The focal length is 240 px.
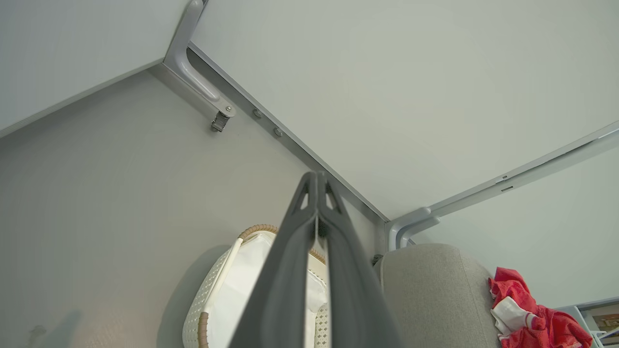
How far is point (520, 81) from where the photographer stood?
569 millimetres

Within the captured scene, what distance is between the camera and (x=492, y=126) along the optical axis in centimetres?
65.9

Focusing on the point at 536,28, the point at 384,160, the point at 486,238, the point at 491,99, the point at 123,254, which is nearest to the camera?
the point at 123,254

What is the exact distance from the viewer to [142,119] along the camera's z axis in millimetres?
547

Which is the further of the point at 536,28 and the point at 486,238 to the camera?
the point at 486,238

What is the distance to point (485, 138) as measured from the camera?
0.686m

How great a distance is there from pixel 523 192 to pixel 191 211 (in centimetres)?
103.1

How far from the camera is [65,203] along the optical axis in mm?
379

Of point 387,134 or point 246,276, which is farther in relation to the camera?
point 387,134

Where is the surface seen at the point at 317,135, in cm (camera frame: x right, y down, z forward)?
(2.2, -16.3, 77.9)

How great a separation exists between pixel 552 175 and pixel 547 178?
1.4cm

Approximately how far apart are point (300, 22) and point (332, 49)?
104 mm

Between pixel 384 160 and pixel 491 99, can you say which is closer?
pixel 491 99

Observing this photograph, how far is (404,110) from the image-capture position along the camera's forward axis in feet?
2.221

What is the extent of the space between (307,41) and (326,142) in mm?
304

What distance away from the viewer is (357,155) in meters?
0.804

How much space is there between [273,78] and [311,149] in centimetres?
25.7

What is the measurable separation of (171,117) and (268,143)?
30.6cm

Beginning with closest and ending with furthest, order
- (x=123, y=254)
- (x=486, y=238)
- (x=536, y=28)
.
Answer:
(x=123, y=254), (x=536, y=28), (x=486, y=238)

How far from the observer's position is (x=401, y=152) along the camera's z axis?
767mm

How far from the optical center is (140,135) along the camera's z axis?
0.525 m

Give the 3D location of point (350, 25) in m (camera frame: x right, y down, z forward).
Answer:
(0.098, -0.389, 0.564)

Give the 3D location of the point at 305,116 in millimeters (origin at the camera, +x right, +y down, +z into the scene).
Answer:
(-17, -215, 744)
